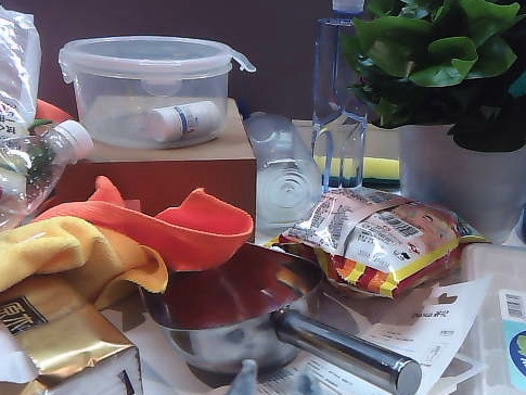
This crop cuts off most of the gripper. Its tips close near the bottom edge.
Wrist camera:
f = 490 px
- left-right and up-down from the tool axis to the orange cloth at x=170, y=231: 11 centimetres to the left, 14 centimetres down
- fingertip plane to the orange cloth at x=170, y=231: 24 centimetres
